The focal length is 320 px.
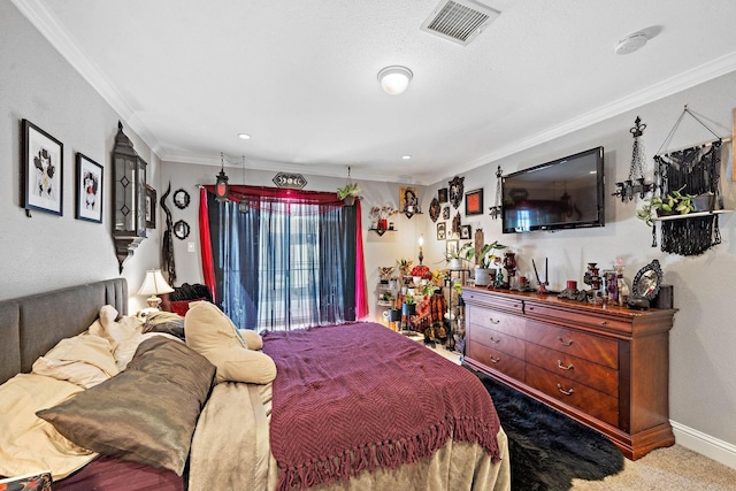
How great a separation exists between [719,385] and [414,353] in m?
2.00

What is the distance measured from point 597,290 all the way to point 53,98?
12.9ft

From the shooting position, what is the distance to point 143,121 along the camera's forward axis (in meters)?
2.94

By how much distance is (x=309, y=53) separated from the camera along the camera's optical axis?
1933 mm

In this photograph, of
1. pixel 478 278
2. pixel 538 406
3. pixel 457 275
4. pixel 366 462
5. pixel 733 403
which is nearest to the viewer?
pixel 366 462

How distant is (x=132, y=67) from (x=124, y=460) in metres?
2.22

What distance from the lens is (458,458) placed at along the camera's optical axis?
5.37 ft

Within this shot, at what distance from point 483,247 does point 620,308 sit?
1.67 meters

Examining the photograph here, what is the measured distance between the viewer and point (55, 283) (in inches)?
68.9

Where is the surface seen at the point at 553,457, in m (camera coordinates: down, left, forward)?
(1.37, -1.20, 2.09)

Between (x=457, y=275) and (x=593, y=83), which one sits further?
(x=457, y=275)

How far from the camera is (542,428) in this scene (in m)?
2.41

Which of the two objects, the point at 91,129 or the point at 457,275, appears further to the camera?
the point at 457,275

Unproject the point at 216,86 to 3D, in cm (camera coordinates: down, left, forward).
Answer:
(-114, 109, 232)

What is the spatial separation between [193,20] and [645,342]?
133 inches

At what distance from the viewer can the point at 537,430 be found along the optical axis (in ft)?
7.82

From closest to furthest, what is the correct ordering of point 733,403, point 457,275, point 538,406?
point 733,403 < point 538,406 < point 457,275

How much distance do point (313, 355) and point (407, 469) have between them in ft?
3.04

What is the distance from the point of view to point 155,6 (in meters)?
1.55

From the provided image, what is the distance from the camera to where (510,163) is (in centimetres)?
376

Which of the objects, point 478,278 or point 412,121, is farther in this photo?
point 478,278

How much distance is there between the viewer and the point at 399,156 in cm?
416

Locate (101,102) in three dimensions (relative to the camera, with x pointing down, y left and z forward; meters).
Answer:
(-1.02, 1.90, 2.30)
